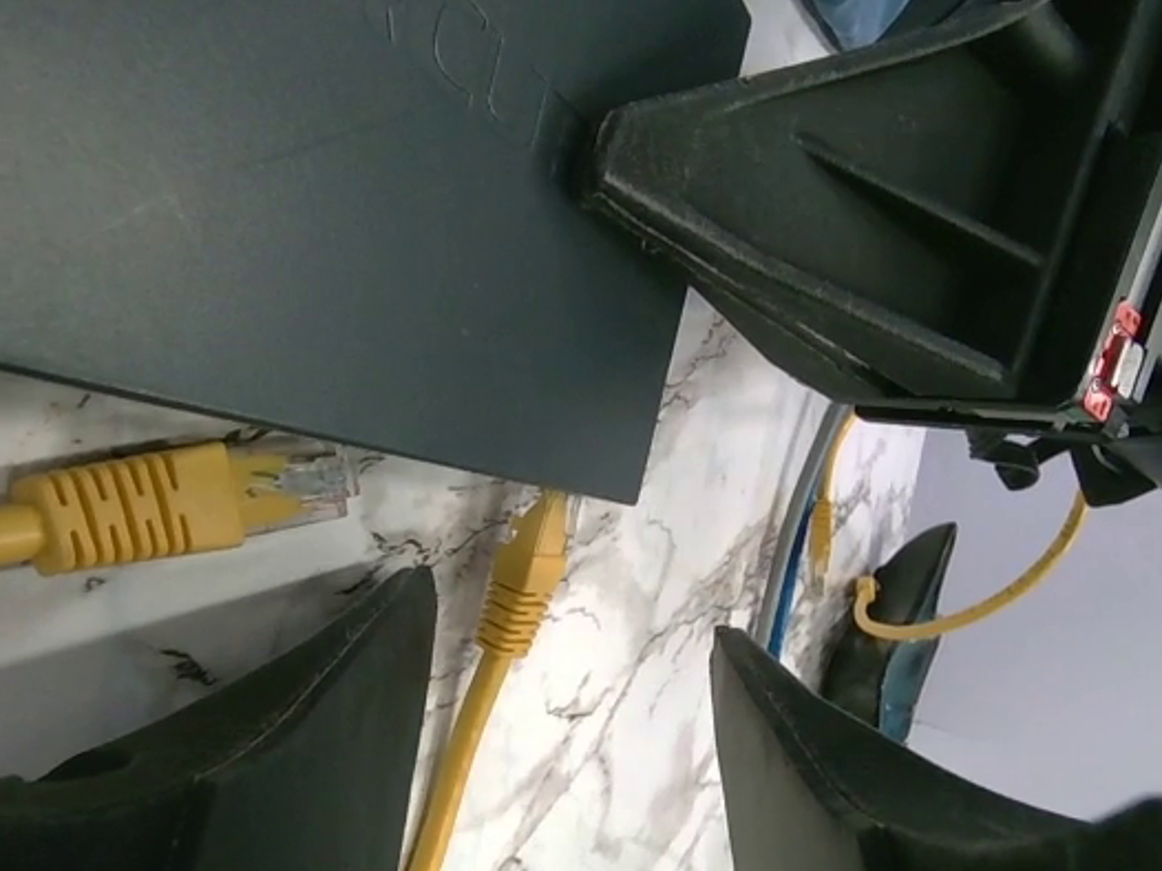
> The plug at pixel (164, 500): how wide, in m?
0.012m.
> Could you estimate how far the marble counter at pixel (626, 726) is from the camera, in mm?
260mm.
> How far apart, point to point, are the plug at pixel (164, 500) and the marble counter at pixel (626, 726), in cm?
18.0cm.
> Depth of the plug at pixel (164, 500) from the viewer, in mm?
100mm.
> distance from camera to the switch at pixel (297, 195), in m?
0.088m.
